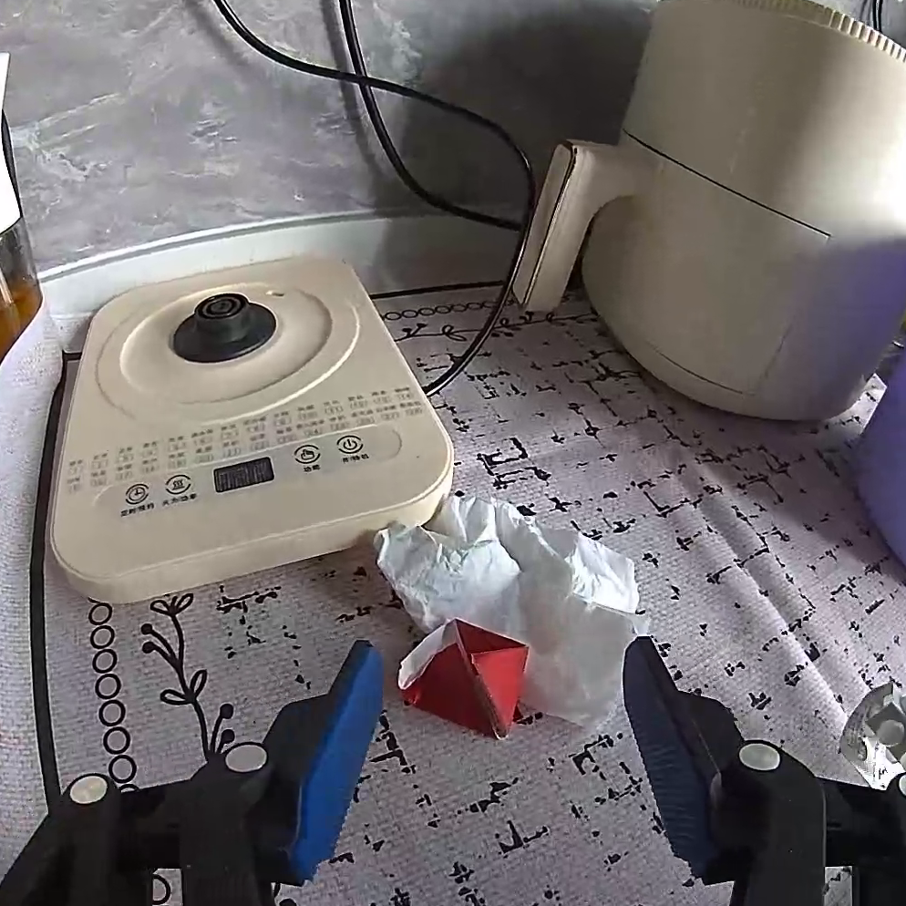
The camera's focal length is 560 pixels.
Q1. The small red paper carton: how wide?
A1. roughly 4 centimeters

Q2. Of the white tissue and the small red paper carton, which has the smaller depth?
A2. the small red paper carton

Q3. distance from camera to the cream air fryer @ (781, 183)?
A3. roughly 21 centimeters

